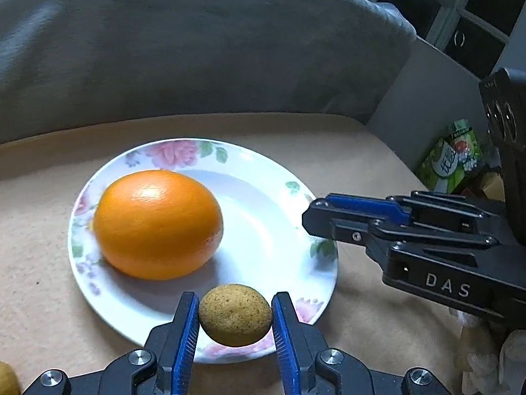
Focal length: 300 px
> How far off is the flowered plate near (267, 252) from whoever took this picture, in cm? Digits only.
21.5
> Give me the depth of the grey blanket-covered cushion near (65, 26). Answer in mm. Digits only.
156
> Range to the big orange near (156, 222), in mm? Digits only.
145
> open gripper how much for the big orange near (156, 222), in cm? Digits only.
7.3
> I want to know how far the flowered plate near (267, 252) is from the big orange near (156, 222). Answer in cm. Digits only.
9.6
